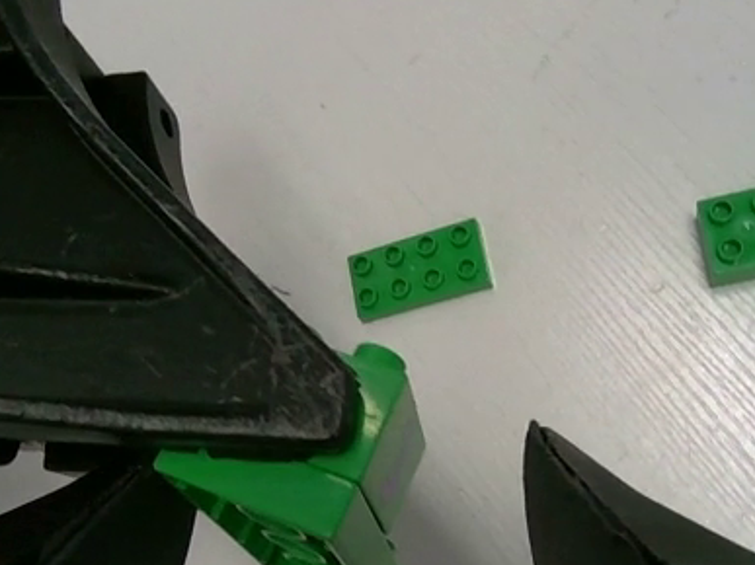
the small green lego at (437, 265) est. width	3.3 cm
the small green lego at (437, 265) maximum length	6.3 cm
